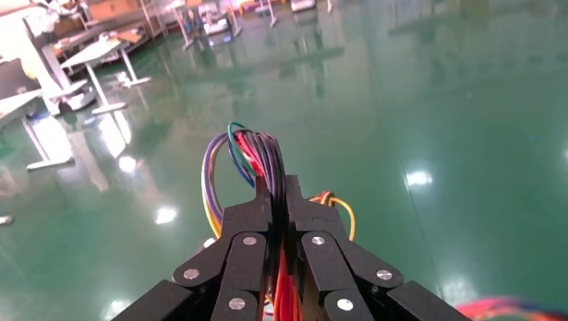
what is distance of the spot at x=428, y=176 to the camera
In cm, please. The spot at x=428, y=176 sits about 218.8 centimeters away.
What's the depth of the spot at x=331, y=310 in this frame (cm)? Close to 9.1 centimeters.
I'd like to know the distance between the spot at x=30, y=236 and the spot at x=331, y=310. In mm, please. ~3082 millimeters
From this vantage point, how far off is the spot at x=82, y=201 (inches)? Estimated at 109.6 inches.
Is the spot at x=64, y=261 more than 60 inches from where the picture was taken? Yes
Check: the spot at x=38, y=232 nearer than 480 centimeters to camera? Yes
